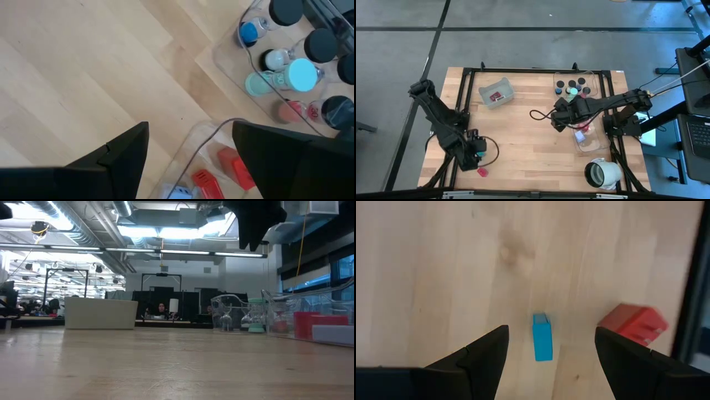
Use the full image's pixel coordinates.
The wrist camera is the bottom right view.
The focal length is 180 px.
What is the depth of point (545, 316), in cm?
20.7
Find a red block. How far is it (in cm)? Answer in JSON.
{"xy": [632, 324], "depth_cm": 16.4}
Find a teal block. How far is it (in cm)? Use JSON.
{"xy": [541, 337], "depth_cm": 15.6}
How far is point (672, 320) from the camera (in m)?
0.22
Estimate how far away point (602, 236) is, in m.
0.21
